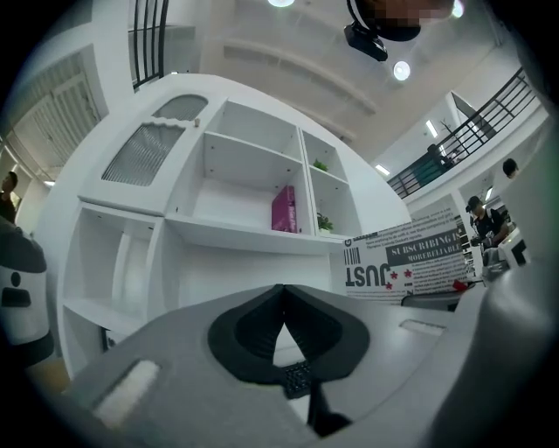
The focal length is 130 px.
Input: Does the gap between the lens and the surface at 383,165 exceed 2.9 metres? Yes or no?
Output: Yes.
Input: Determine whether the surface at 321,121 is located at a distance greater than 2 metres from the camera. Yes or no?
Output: Yes.
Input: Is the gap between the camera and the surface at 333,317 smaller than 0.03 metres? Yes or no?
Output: No.
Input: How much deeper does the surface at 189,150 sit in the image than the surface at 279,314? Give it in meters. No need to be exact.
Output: 0.21
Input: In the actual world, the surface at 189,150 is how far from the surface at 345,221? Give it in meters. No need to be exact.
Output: 0.68
